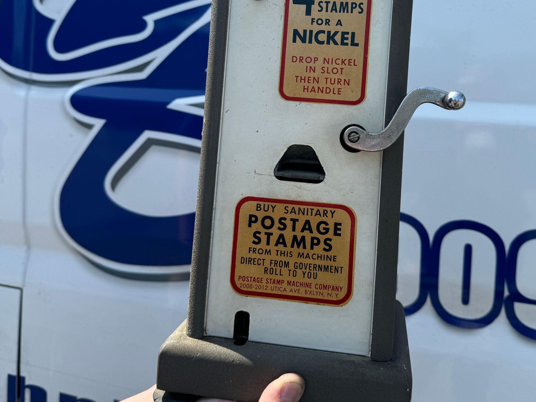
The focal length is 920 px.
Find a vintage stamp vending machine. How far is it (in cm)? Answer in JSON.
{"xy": [305, 172], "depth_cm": 64.6}
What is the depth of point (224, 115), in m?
0.66
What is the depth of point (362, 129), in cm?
63.0
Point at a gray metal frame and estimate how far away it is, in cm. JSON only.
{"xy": [387, 175], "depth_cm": 63.5}
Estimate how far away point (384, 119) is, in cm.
63.1
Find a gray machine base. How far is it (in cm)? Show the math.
Pixel: (276, 360)
Edges: (157, 363), (409, 384)
Span in the image = √((409 - 157)² + (384 - 363)²) = 253 px
Physical span ≈ 17.2 cm
Depth = focal length × physical span / span in the image = 920 × 17.2 / 253 = 62.5 cm
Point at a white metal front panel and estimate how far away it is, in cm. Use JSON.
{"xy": [286, 128], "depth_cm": 64.7}
